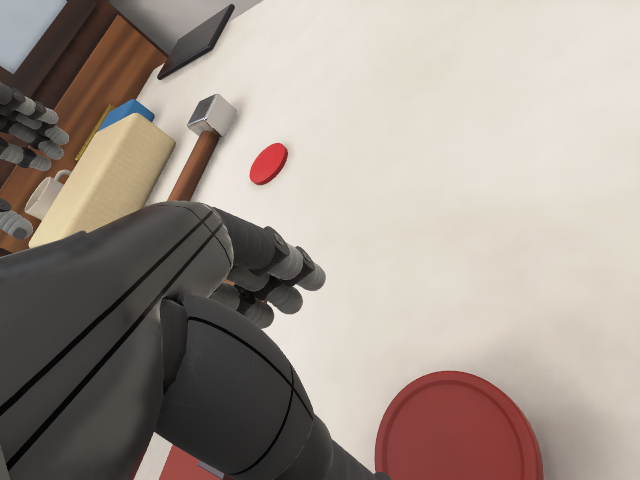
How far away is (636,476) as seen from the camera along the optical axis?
199mm

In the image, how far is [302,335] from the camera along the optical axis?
373 mm

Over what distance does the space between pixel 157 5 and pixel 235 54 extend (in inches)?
21.49

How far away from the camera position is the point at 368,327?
0.333 m

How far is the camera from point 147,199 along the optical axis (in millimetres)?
756

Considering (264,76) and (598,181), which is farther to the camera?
(264,76)

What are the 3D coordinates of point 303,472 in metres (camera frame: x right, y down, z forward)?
(-0.003, 0.046, 0.086)

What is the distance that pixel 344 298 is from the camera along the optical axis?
36.3 cm

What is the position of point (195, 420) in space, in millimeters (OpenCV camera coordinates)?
(-21, 30, 73)

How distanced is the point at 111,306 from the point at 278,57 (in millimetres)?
703

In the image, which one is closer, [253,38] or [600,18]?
[600,18]

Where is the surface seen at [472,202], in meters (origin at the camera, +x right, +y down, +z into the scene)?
(0.115, -0.028, 0.329)

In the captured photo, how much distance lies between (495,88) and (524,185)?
10.9 centimetres

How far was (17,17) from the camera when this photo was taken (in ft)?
3.226

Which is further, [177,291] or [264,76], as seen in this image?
[264,76]

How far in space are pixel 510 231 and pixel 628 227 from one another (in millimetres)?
66

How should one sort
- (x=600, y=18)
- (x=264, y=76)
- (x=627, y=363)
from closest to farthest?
(x=627, y=363)
(x=600, y=18)
(x=264, y=76)

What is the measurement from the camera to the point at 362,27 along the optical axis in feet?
1.871

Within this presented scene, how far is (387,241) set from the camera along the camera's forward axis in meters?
0.363

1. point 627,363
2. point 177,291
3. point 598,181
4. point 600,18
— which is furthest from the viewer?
point 600,18

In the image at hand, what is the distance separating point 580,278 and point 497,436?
0.113 meters

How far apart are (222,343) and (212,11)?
4.206ft

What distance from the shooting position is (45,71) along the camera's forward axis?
1014mm
